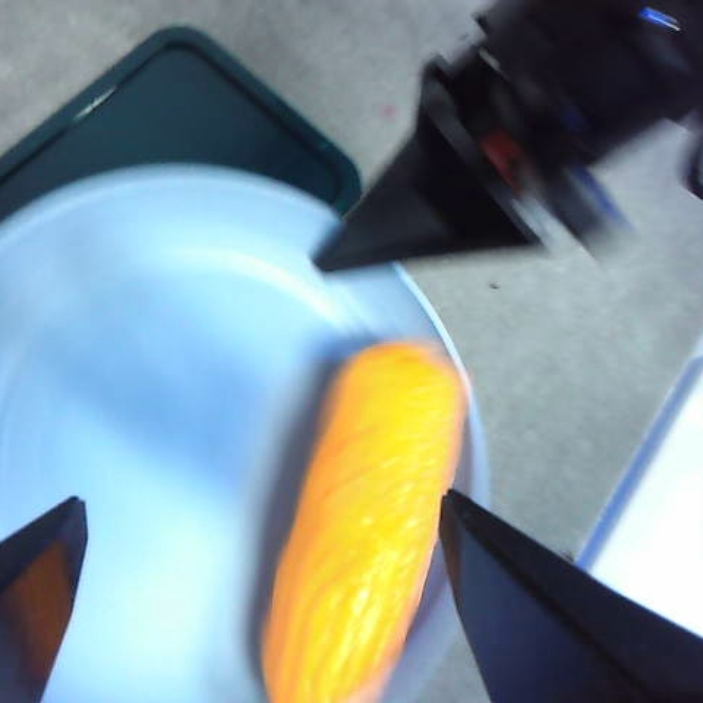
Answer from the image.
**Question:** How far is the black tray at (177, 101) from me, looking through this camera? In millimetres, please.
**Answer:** Depth: 412 millimeters.

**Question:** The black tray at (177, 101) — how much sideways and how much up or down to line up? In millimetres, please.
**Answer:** Move 55 millimeters to the left and 72 millimeters up to align with the black tray at (177, 101).

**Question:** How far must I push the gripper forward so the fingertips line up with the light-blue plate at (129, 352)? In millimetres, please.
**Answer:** Approx. 128 millimeters.

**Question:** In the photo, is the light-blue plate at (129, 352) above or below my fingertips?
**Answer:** In the photo, the light-blue plate at (129, 352) is above the fingertips.

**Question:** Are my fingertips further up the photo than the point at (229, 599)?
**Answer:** Yes.

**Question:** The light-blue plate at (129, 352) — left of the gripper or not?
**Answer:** yes

